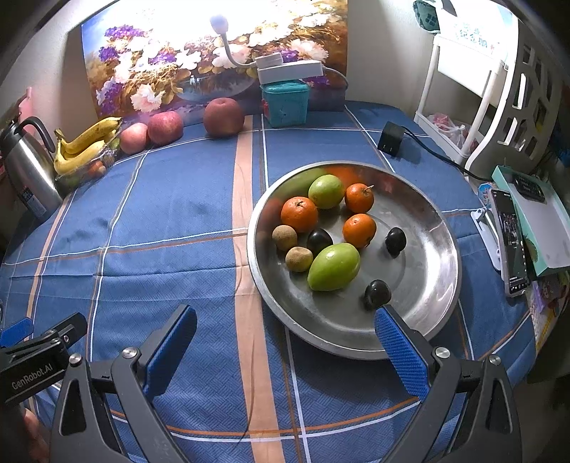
What's the z-distance of the spot at (207, 291) from the camera? No need to be exact.
Answer: 21 cm
What's the distance to the spot at (436, 167) from the camera position? No need to be exact.
Answer: 32 cm
Roughly how far is the spot at (207, 291) from the spot at (328, 290) in the actual scene? No need to be exact.
Answer: 12 cm
What's the range from the camera to the spot at (139, 143)? No need to be exact.
Answer: 34 cm
Farther one, the spot at (155, 124) or the spot at (328, 290)?
Answer: The spot at (155, 124)
Using depth, how far is the spot at (139, 143) from the spot at (175, 155)? No need to be exact.
Answer: 11 cm
Distance between the spot at (436, 167) and the spot at (155, 124) please
No need to be exact.
Answer: 54 cm
If I'm looking through this camera, how far away is the spot at (175, 155)? No need to be exact.
Answer: 33 cm
